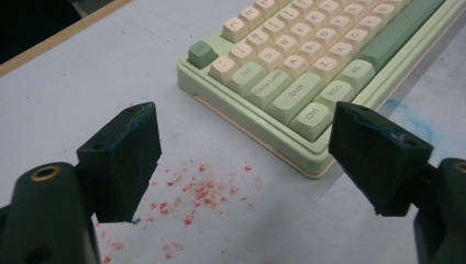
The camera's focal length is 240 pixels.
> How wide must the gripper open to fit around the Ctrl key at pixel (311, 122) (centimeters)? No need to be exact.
2 cm
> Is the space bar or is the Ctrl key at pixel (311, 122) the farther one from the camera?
Looks like the space bar.
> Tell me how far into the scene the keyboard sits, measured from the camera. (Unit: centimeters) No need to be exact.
The keyboard sits about 17 cm away.
